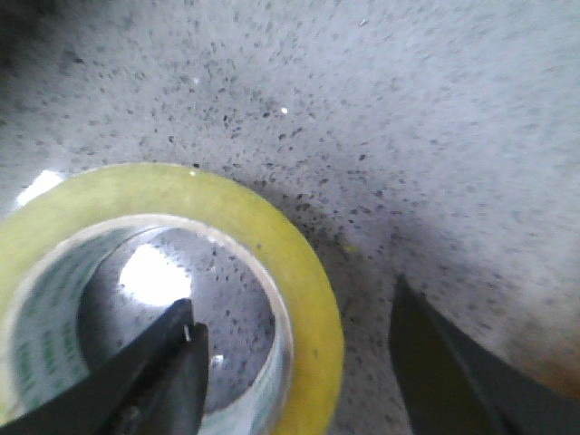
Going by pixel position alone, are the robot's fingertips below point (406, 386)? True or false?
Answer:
False.
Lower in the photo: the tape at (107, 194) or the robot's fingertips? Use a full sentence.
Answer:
The robot's fingertips are lower in the photo.
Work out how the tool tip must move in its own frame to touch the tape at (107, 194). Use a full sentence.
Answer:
Using the gripper's own axes, the move from the fingertips to the tape at (107, 194) is 54 millimetres to the left, 30 millimetres up and 21 millimetres forward.
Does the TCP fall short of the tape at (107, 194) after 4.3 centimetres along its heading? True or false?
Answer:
false
